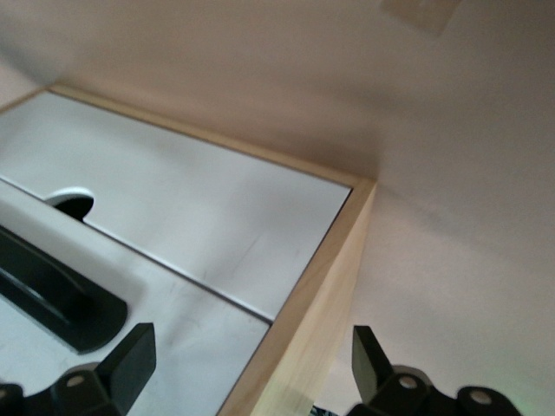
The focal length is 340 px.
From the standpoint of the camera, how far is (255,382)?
0.461 feet

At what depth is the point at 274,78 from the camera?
0.643 ft

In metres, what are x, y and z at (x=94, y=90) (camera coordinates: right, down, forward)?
(-0.163, -0.105, 0.294)

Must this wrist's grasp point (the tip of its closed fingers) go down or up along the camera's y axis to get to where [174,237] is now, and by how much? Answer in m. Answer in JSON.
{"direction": "up", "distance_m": 0.043}

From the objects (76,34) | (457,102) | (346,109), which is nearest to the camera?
(457,102)

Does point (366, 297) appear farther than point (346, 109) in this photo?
Yes

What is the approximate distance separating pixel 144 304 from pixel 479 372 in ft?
1.034

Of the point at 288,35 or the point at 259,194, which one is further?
the point at 259,194

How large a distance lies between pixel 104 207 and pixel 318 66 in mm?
153

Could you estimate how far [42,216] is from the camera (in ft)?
0.675

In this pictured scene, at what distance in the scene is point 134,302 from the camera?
16.8 cm

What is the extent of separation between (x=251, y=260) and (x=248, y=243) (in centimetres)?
1.2

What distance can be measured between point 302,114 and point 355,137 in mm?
35

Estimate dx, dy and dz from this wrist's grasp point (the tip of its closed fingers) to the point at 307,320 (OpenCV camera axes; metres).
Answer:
(0.024, -0.005, 0.001)

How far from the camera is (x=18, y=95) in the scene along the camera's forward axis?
1.228ft

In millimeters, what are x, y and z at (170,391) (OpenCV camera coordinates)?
(-47, 78, 142)

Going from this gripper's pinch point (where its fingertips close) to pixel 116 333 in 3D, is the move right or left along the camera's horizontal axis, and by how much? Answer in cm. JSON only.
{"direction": "left", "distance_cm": 6.6}

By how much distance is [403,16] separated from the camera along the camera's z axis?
0.143 metres

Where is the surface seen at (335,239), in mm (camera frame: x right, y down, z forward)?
(30, 17, 184)

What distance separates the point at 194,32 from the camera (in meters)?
0.200

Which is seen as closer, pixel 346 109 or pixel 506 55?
pixel 506 55

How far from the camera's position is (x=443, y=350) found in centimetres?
31.8

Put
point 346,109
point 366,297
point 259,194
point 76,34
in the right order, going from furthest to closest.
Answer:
point 366,297 → point 76,34 → point 259,194 → point 346,109

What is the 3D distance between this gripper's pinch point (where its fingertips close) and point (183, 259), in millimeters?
56

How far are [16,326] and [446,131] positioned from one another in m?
0.237

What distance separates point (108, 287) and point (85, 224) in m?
0.050

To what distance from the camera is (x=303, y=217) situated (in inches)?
7.75
